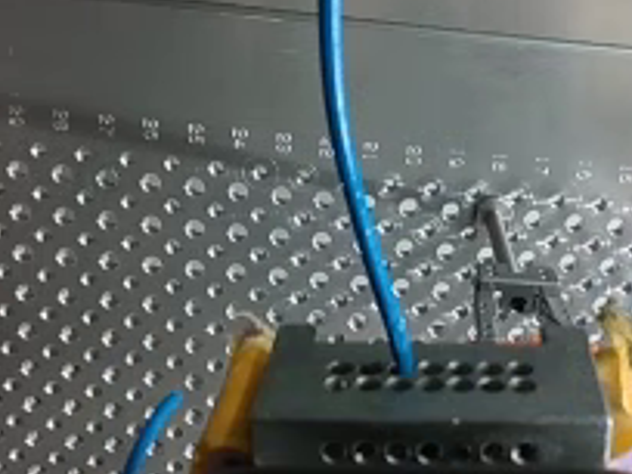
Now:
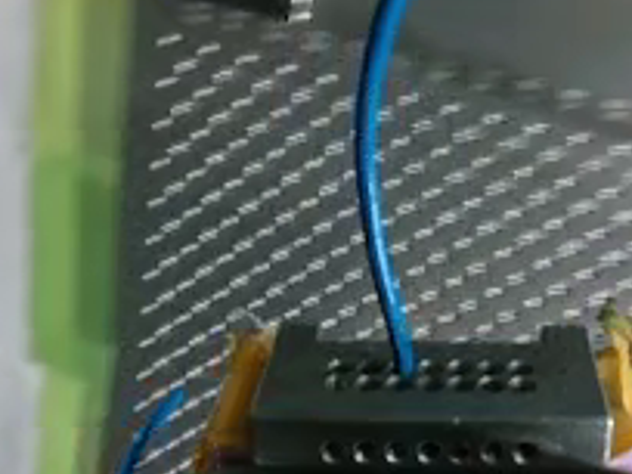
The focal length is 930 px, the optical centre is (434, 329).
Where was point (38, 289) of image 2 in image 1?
out of view
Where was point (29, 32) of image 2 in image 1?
out of view
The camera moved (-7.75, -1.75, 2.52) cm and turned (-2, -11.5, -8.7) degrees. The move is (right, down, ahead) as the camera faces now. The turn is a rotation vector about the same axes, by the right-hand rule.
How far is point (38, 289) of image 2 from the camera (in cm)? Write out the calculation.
Match in image 1: out of view, so can't triangulate
Estimated depth ≈ 55.5 cm
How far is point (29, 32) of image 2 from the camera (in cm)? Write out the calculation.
Match in image 1: out of view, so can't triangulate
Estimated depth ≈ 49.6 cm
